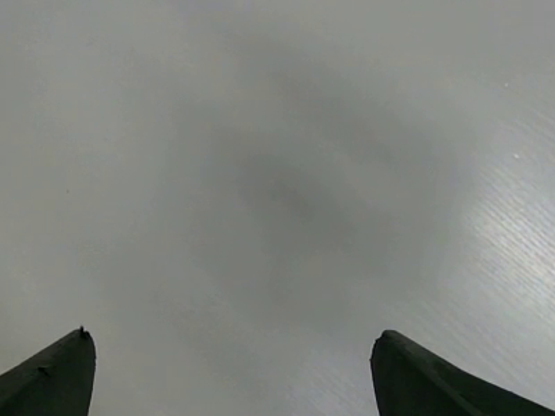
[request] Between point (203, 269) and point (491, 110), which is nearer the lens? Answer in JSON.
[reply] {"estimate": "point (491, 110)"}
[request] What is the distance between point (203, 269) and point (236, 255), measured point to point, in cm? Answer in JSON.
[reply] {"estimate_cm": 2.9}
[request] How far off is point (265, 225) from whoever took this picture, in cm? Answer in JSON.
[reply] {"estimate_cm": 38.6}
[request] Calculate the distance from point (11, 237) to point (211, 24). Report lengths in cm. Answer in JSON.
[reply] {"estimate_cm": 24.1}
